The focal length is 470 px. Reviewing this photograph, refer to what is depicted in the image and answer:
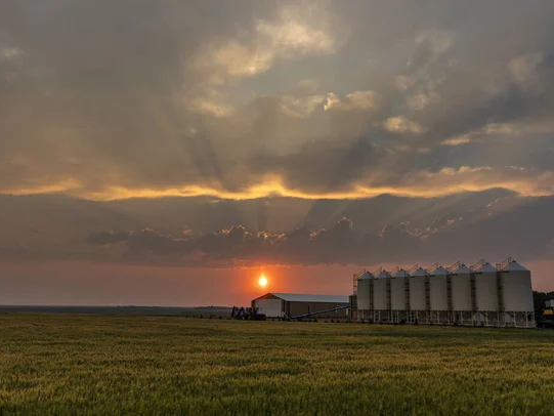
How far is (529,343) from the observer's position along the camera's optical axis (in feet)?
134

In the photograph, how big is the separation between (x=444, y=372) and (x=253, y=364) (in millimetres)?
9253

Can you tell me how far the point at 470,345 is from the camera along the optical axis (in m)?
37.5

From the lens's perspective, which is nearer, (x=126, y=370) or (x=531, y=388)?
(x=531, y=388)

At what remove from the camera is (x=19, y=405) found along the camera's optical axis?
14368 millimetres

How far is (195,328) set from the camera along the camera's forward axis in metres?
64.8

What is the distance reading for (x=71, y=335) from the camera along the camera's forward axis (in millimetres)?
46187

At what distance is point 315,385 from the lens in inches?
688

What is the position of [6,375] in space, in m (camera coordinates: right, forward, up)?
(-11.63, 20.65, -7.21)

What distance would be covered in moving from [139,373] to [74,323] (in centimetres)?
6302

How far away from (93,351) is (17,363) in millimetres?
6049

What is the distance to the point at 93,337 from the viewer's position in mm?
43646

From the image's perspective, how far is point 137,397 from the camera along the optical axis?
15475 mm

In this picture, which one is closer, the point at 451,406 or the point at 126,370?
the point at 451,406

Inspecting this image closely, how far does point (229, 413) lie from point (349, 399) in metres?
4.31

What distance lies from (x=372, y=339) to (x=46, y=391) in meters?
32.2

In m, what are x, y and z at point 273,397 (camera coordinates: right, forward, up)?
(-0.09, 15.25, -6.09)

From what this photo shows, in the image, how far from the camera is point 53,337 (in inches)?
1704

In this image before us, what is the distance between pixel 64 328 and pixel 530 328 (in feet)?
235

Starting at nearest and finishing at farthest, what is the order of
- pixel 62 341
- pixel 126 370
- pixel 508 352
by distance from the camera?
pixel 126 370 → pixel 508 352 → pixel 62 341

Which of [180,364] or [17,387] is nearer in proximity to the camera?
[17,387]

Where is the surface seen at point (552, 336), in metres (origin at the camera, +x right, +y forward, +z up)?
(31.48, 53.35, -14.68)

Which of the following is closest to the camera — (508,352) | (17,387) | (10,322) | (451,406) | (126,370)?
(451,406)
